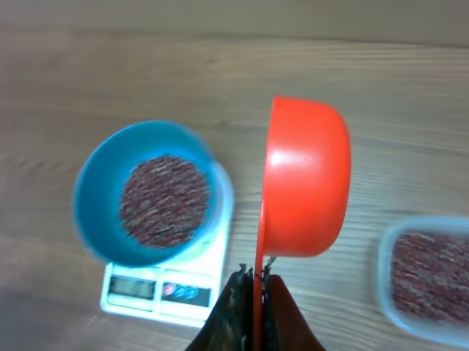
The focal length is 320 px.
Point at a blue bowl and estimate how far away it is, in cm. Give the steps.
Position in the image: (146, 140)
Edge pixels: (135, 125), (154, 264)
Span in pixels = sqrt((154 - 135)^2 + (264 - 125)^2) = 140 px
Real span: about 16.6 cm
Depth = focal length * real span / span in pixels = 320 * 16.6 / 140 = 37.9 cm
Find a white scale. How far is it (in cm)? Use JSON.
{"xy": [167, 292], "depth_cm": 39.9}
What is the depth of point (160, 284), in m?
0.40
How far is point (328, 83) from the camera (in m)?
0.47
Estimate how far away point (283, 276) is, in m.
0.40
